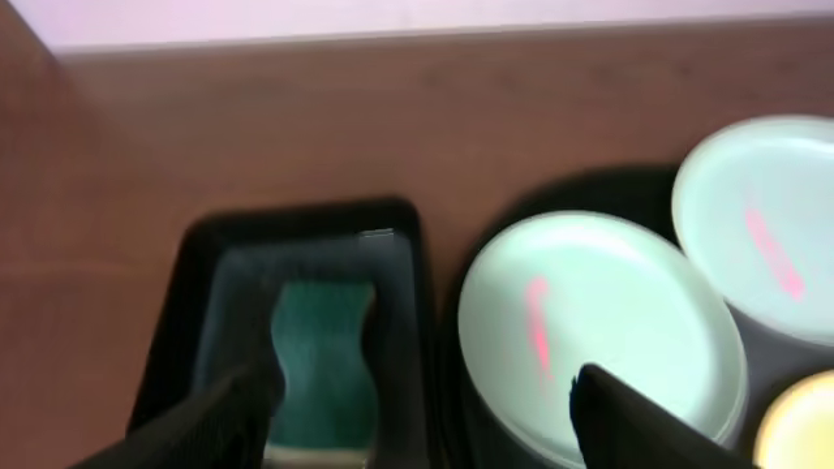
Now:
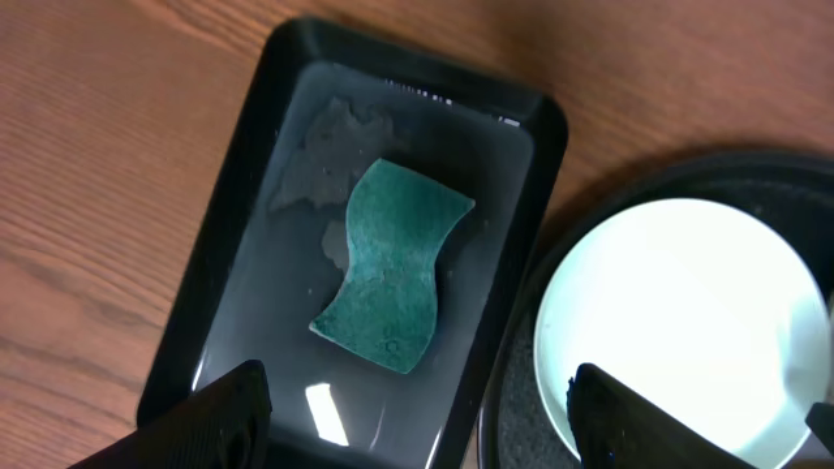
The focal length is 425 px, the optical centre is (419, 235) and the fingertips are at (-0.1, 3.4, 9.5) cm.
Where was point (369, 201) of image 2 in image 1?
[286, 317]
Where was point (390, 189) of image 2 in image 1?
[300, 302]
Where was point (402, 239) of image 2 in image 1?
[321, 334]
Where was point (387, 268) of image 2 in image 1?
[316, 364]
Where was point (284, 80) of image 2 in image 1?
[204, 270]
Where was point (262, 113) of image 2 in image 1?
[188, 294]
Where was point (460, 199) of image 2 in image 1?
[360, 288]
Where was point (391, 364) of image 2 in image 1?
[349, 444]
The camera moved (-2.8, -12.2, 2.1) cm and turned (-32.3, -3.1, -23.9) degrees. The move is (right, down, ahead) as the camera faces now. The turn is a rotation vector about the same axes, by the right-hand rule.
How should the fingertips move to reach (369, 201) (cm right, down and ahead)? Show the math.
Match in image 1: (286, 317)
Lens distortion: small
Without the rotation = (286, 317) rotated by (32.3, 3.1, 23.9) degrees = (330, 13)
Shift in y = 13 - 201 = -188 px
Pixels from centre = 13 - 235 = -222 px
Depth = (focal length * move down - pixels from centre * move ahead) / shift = (425 * (-12.2) - (-222) * 2.1) / (-188) = (-5185 - (-466.2)) / (-188) = -4718.8 / (-188) = 25.1 cm
Right of the camera = (x - centre x) * depth / focal length = (369 - 419) * 25.1 / 425 = -3.0 cm
Down from the camera = (y - centre y) * depth / focal length = (201 - 235) * 25.1 / 425 = -2.0 cm
From the fingertips = (right, down, depth) - fingertips = (-3.0, -2.0, 25.1) - (-0.1, 3.4, 9.5) = (-2.9, -5.4, 15.6) cm
Between the fingers? no
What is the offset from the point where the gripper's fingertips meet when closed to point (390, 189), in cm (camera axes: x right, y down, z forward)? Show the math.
Match in image 1: (300, 302)
Lens distortion: small
Without the rotation = (300, 302) rotated by (32.3, 3.1, 23.9) degrees = (348, 3)
Shift in y = 3 - 189 = -186 px
Pixels from centre = 3 - 235 = -232 px
Depth = (focal length * move down - pixels from centre * move ahead) / shift = (425 * (-12.2) - (-232) * 2.1) / (-186) = (-5185 - (-487.2)) / (-186) = -4697.8 / (-186) = 25.3 cm
Right of the camera = (x - centre x) * depth / focal length = (390 - 419) * 25.3 / 425 = -1.7 cm
Down from the camera = (y - centre y) * depth / focal length = (189 - 235) * 25.3 / 425 = -2.7 cm
From the fingertips = (right, down, depth) - fingertips = (-1.7, -2.7, 25.3) - (-0.1, 3.4, 9.5) = (-1.6, -6.1, 15.8) cm
Between the fingers? no
